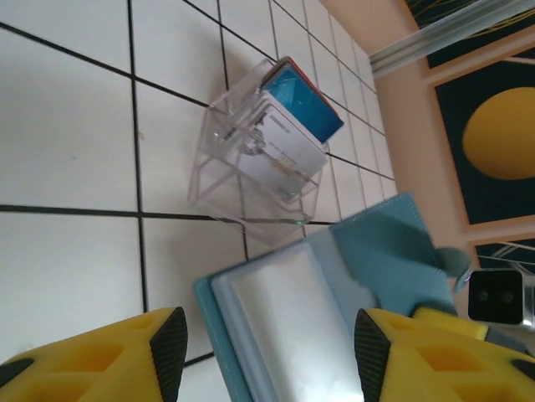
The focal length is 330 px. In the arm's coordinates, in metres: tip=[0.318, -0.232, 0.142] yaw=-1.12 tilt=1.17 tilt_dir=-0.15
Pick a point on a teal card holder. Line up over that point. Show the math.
Teal card holder: pixel (284, 322)
Going straight down, the gripper lands at: (65, 330)
Gap right in the image ≈ 0.078 m
Gap up in the image ≈ 0.005 m
Image right, in the arm's axes = (cos(yaw), sin(yaw)) = (cos(-1.12), sin(-1.12)) = (0.436, -0.900)
Image up, in the arm's axes = (-sin(yaw), cos(yaw)) = (0.900, 0.436)
Move = gap right × image right + gap up × image up = 0.078 × (0.436, -0.900) + 0.005 × (0.900, 0.436) = (0.039, -0.068) m
Goal = tip + move = (0.318, -0.232) + (0.039, -0.068) = (0.357, -0.300) m
Distance to move = √(0.039² + (-0.068)²) = 0.078 m
Already lined up (within 0.02 m)? 0.078 ≥ 0.02, so no
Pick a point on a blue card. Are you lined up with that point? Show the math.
Blue card: pixel (303, 102)
Going straight down, the gripper lands at: (65, 330)
Gap right in the image ≈ 0.114 m
Gap up in the image ≈ 0.179 m
Image right, in the arm's axes = (cos(yaw), sin(yaw)) = (cos(-1.12), sin(-1.12)) = (0.436, -0.900)
Image up, in the arm's axes = (-sin(yaw), cos(yaw)) = (0.900, 0.436)
Move = gap right × image right + gap up × image up = 0.114 × (0.436, -0.900) + 0.179 × (0.900, 0.436) = (0.211, -0.025) m
Goal = tip + move = (0.318, -0.232) + (0.211, -0.025) = (0.529, -0.257) m
Distance to move = √(0.211² + (-0.025)²) = 0.212 m
Lined up (within 0.02 m)? 0.212 ≥ 0.02, so no
